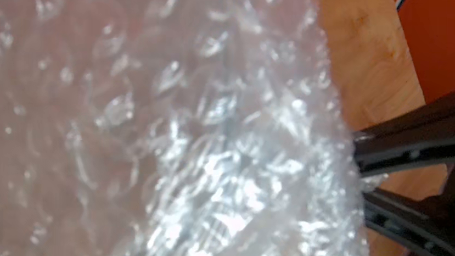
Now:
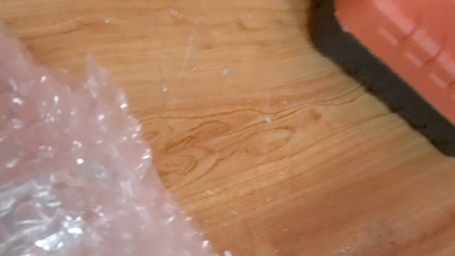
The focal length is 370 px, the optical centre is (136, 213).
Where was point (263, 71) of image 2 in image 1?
out of view
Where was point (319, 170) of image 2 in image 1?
out of view
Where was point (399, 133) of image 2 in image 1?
out of view
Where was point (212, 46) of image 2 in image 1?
out of view
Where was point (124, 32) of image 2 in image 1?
out of view
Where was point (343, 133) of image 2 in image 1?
out of view
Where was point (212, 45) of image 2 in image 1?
out of view
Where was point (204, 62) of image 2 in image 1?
out of view
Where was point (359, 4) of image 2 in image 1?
out of view
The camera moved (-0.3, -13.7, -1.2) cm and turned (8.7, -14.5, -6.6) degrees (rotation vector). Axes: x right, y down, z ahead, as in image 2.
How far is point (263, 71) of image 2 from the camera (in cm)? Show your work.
Match in image 1: out of view, so can't triangulate
Depth ≈ 26.2 cm
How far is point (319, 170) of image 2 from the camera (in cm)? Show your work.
Match in image 1: out of view, so can't triangulate
Depth ≈ 26.4 cm
